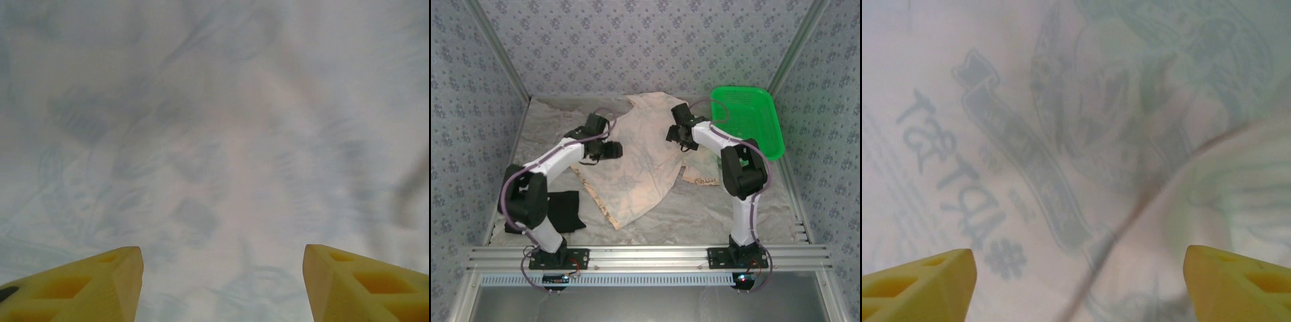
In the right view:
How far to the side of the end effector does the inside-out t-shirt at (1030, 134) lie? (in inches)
1.0 in to the left
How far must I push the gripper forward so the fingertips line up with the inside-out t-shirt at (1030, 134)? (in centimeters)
6.3 cm
